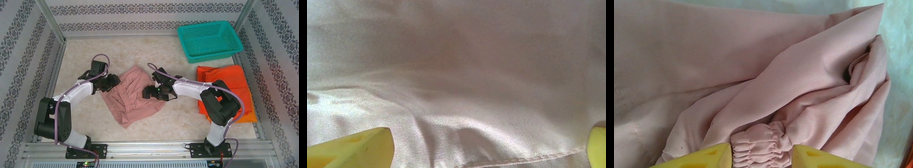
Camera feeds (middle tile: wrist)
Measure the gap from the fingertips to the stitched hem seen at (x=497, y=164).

2.0 centimeters

